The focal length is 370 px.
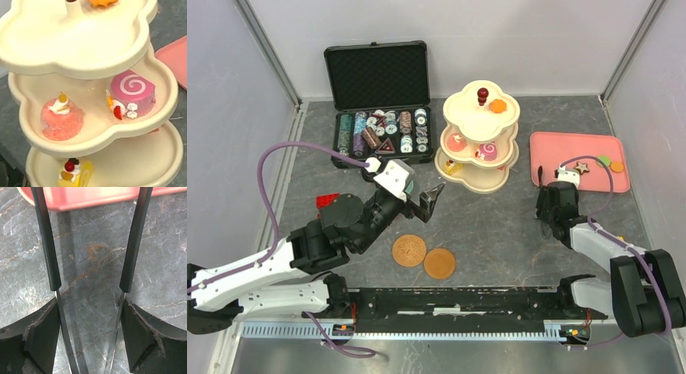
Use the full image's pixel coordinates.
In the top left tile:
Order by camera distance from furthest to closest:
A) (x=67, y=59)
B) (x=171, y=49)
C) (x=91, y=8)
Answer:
(x=171, y=49)
(x=91, y=8)
(x=67, y=59)

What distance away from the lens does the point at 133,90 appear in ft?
1.520

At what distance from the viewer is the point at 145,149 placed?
577 mm

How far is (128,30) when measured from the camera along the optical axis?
41.6 cm

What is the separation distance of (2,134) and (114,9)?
0.329m

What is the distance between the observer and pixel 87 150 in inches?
17.56

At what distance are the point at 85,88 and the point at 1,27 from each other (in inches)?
4.85

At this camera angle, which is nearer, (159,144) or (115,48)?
(115,48)

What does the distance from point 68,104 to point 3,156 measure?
164mm

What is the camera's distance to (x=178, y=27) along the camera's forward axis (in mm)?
811

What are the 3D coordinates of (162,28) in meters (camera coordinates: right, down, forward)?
(0.153, -0.141, 0.816)

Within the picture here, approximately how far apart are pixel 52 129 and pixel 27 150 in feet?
0.589

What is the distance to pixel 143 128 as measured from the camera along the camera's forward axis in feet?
1.482

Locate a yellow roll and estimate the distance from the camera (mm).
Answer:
[74, 176], 517 mm

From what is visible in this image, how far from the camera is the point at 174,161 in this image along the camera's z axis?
54.6 cm

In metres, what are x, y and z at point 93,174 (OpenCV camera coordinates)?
(0.001, 0.124, 0.558)

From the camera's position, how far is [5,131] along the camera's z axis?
663 mm

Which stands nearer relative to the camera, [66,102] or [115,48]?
[115,48]
